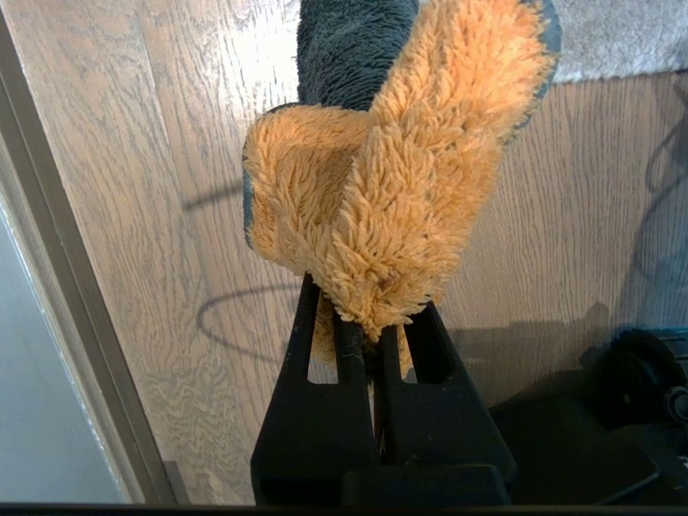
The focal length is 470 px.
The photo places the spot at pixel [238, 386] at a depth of 55.6 cm.
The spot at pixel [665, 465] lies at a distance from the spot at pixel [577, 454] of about 7.4 cm.
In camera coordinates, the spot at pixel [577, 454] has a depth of 40.6 cm.
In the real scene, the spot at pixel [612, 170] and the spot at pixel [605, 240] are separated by 7.4 cm, point to point.
